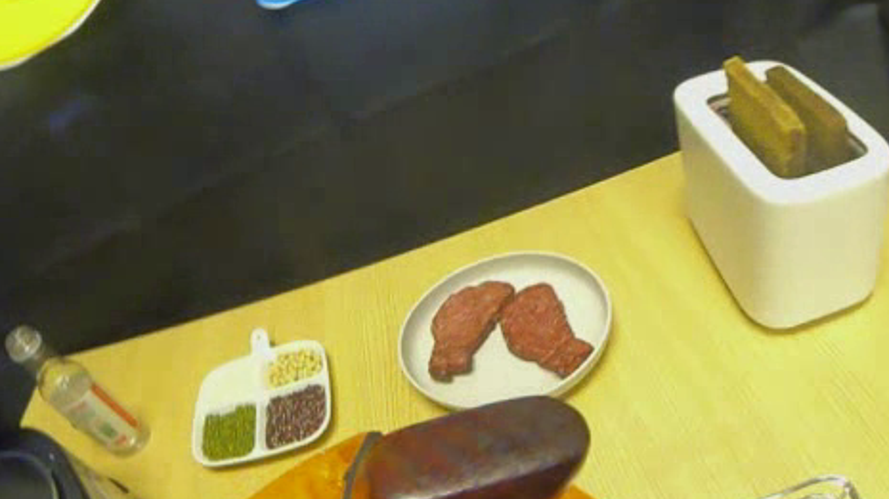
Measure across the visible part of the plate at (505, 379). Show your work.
True size ≈ 20.5 cm
Edge pixels: (401, 343), (611, 313)
Apparent size = √((611 - 401)² + (343 - 313)²) = 212 px
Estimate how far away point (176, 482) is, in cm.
51.6
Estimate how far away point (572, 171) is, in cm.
80.0
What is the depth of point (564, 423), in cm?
8.0
